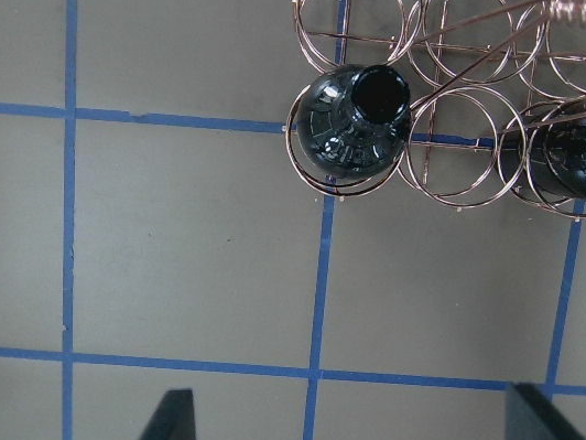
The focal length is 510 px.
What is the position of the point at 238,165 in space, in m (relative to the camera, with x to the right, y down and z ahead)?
(-0.051, -0.051, 0.477)

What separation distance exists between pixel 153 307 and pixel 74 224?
0.357 feet

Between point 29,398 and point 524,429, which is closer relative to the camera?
point 524,429

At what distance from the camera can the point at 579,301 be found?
490 mm

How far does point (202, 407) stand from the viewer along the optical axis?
52.3cm

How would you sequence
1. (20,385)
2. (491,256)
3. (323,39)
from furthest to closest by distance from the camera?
(20,385) > (491,256) > (323,39)

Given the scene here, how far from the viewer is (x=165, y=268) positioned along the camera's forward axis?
19.58 inches

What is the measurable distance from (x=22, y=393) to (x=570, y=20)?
568mm

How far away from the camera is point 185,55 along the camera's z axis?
0.461 metres

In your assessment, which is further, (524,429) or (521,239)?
(521,239)

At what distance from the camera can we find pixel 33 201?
48.9cm

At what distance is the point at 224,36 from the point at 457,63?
213 millimetres

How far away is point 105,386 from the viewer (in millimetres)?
521

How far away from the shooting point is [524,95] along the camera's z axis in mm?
454

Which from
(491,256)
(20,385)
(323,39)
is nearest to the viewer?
(323,39)

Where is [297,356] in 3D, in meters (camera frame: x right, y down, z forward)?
(0.005, 0.135, 0.509)

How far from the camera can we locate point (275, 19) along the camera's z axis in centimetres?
45.2

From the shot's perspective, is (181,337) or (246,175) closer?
(246,175)

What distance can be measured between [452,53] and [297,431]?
0.398 metres

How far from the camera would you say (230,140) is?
47.3 cm

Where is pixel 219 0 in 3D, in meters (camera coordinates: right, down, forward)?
(-0.065, -0.196, 0.451)

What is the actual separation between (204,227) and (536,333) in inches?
13.47
